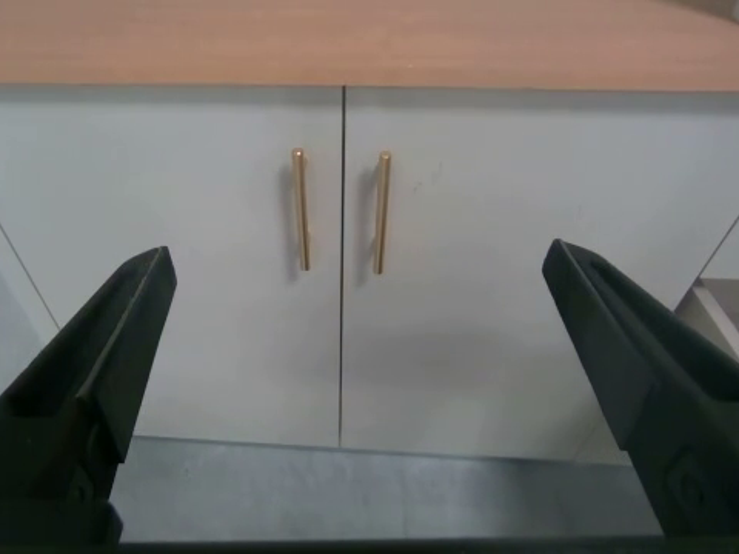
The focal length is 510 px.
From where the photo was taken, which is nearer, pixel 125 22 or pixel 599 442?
pixel 125 22

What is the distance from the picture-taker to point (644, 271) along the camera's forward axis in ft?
1.821

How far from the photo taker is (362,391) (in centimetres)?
70.5

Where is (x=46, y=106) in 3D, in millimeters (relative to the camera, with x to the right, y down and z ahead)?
(-281, -149, 411)

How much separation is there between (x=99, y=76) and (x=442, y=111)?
0.929 ft

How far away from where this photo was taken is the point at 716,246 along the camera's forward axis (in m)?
0.534

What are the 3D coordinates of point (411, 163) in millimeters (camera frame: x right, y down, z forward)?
(37, -102, 455)

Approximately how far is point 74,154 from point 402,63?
0.309m

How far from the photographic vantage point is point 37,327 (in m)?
0.612

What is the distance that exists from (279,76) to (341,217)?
0.152 m

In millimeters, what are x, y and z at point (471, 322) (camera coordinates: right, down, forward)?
(120, 54, 606)

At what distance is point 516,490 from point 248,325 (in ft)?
1.932

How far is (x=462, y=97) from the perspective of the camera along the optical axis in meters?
0.414

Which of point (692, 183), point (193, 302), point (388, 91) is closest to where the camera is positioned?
point (388, 91)

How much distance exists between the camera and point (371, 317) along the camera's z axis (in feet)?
1.960

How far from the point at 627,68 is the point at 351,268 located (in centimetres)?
30.0

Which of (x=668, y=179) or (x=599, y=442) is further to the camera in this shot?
(x=599, y=442)

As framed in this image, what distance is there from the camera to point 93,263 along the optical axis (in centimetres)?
53.7

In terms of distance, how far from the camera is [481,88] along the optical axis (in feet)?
1.344

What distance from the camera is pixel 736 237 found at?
1.725 ft

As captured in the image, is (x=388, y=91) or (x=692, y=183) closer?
(x=388, y=91)

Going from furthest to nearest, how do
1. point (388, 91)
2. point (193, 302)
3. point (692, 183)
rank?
point (193, 302) → point (692, 183) → point (388, 91)

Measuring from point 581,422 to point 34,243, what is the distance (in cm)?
76.7
